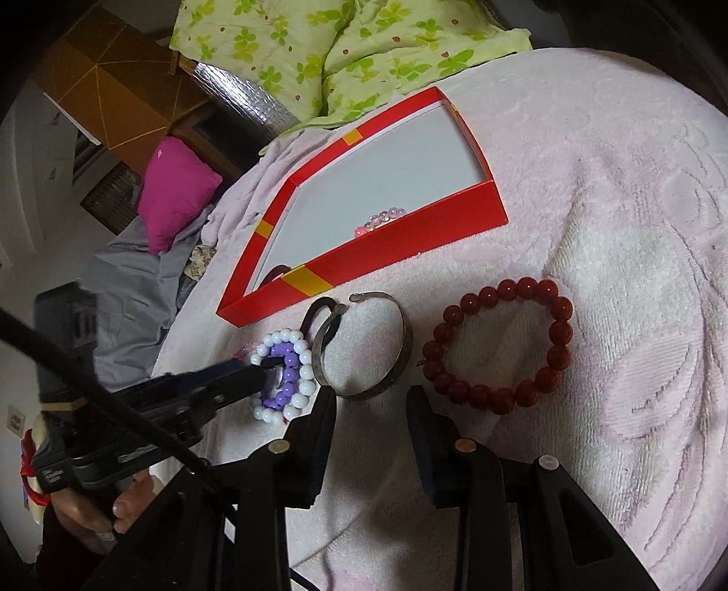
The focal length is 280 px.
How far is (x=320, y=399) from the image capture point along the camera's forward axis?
111mm

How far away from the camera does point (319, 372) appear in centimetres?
16.3

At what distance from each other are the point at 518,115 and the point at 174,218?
98.7 centimetres

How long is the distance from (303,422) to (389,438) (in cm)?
4.3

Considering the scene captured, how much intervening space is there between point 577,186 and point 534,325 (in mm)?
101

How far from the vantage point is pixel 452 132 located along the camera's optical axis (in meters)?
0.215

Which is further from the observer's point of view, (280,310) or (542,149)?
(280,310)

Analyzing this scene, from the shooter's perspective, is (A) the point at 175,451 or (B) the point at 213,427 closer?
(A) the point at 175,451

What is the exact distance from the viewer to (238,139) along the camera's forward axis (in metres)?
0.874

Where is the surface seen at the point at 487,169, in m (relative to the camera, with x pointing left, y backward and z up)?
(-0.065, -0.127, 0.083)

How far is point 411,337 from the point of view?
0.452 ft

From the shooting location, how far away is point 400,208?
190 millimetres

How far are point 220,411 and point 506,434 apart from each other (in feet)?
0.791

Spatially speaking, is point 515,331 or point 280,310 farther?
point 280,310

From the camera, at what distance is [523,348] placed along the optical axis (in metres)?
0.099

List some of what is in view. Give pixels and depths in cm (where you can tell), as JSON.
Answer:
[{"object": "bangle", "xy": [364, 345]}, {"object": "magenta cushion", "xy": [175, 191], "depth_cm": 70.1}, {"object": "red bracelet", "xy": [495, 345]}]

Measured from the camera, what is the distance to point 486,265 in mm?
132

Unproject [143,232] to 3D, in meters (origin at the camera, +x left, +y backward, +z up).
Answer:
(0.910, -0.814, 0.358)
